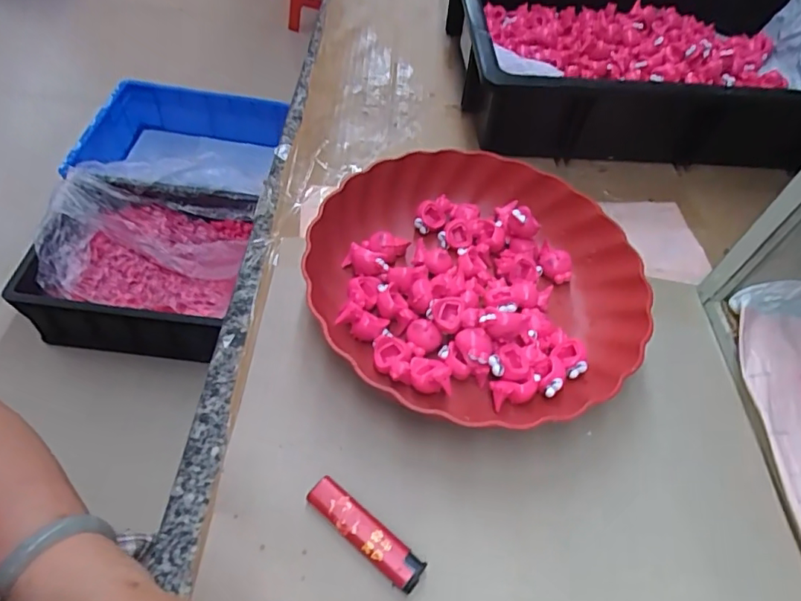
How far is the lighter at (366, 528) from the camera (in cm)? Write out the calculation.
Opposite edges: (313, 486), (418, 582)
Real span ≈ 8.0 cm
Apparent span = sqrt((418 - 313)^2 + (582 - 486)^2) = 142 px
Focal length ≈ 540 px
Depth = focal length * real span / apparent span = 540 * 8.0 / 142 = 30.4 cm
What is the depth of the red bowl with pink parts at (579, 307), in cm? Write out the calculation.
Opposite edges: (307, 288), (652, 290)
Real span ≈ 26.1 cm
Apparent span = sqrt((652 - 307)^2 + (290 - 288)^2) = 345 px
Depth = focal length * real span / apparent span = 540 * 26.1 / 345 = 40.9 cm
